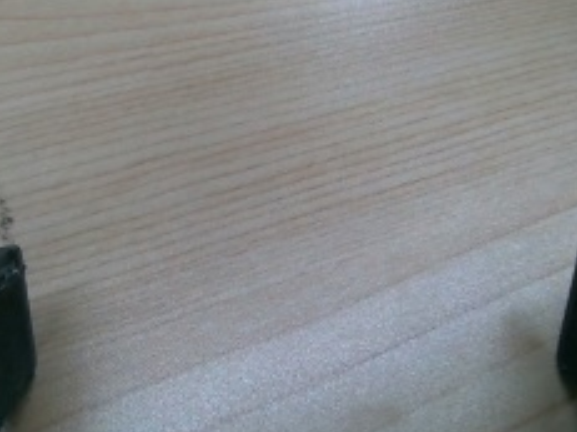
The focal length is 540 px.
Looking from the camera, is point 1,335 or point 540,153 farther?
point 540,153

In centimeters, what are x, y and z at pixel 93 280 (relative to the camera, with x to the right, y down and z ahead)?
(-4.0, 1.3, 10.6)

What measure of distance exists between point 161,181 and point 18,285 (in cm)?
4.5

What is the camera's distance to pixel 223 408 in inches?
3.90

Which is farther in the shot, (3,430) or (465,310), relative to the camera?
(465,310)

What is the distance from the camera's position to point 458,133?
0.131 m

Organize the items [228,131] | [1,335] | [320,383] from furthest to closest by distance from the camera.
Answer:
1. [228,131]
2. [320,383]
3. [1,335]

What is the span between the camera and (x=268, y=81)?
13.2 centimetres

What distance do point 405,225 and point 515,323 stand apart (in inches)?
1.14

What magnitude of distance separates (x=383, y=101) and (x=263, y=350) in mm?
66

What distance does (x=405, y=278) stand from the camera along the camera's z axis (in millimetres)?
114

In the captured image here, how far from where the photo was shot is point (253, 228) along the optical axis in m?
0.115

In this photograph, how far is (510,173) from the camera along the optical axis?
0.421 feet

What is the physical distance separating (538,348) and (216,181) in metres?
0.074

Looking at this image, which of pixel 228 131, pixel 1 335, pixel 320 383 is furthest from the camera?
pixel 228 131

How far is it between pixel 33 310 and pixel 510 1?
14.3 cm

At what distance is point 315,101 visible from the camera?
131 mm

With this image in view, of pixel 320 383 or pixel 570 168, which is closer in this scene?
pixel 320 383

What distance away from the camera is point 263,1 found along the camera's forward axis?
143 mm

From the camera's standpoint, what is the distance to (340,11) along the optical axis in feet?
0.473

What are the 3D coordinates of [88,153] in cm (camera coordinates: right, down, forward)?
(-4.5, -1.4, 11.9)

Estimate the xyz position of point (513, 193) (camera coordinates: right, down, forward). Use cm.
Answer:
(5.0, -0.5, 12.6)

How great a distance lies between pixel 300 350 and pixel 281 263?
0.060 feet
